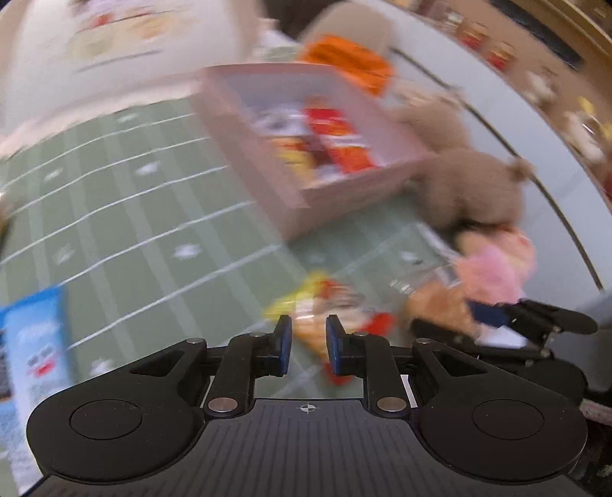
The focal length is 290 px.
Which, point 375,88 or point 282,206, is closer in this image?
point 282,206

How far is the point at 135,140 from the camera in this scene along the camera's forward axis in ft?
0.79

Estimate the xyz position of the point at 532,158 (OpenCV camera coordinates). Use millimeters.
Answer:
(782, -329, 723)

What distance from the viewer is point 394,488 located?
0.04 m

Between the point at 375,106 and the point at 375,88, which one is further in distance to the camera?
the point at 375,88

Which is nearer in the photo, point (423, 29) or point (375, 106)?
point (375, 106)

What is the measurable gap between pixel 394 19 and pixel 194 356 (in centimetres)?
133.7

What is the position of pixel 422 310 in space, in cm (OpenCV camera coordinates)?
(8.9, 4.4, 20.5)

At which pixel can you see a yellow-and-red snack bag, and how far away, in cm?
(306, 310), 19.8 cm

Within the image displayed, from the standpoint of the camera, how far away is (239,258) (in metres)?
0.22

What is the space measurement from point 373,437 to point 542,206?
1103 mm

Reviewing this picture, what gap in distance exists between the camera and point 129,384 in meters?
0.06

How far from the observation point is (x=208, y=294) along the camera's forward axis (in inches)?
7.75

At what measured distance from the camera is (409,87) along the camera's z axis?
1.126 feet

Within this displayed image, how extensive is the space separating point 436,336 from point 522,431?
14.4 cm

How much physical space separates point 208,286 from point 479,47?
139.2 centimetres

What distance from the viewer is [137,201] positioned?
0.21 m

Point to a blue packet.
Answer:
(34,344)

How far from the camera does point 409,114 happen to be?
0.33 meters
